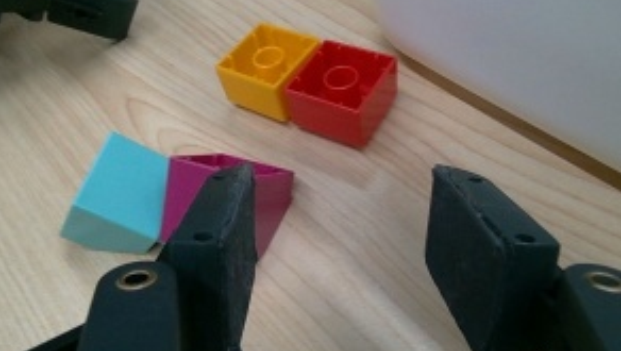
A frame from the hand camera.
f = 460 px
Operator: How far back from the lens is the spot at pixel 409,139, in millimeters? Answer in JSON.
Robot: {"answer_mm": 177}
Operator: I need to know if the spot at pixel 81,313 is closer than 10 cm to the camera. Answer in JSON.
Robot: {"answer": false}
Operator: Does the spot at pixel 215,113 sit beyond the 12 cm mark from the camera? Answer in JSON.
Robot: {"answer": true}
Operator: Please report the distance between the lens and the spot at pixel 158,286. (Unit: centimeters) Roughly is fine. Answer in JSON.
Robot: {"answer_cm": 7}
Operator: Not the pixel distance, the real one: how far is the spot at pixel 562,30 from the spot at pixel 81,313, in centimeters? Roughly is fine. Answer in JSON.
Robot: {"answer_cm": 17}
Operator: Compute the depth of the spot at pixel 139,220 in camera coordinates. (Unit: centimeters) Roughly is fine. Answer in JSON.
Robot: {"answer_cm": 15}
